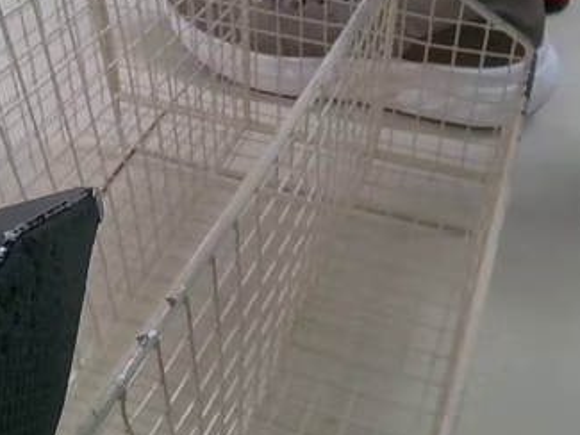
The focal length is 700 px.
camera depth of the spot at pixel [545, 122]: 17.5in
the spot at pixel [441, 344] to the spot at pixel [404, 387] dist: 1.2in
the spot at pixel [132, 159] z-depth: 15.7in
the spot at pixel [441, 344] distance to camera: 12.7in
